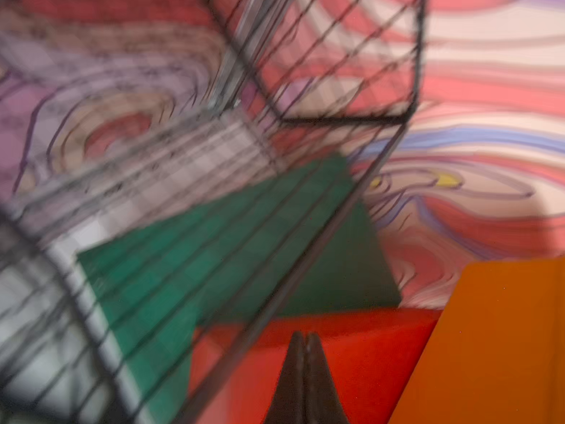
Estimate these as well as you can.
Is it the spot at pixel (376, 204) or the spot at pixel (503, 89) that's farther from the camera? -> the spot at pixel (376, 204)
Which has the larger depth value, the spot at pixel (172, 100) or the spot at pixel (443, 363)? -> the spot at pixel (172, 100)
Tell me how far into the scene the spot at pixel (355, 165) sits, measured from the camera. Answer in centimeters. -> 38.8 centimeters
Which is further off, the spot at pixel (222, 164) or the spot at pixel (291, 410)? -> the spot at pixel (222, 164)
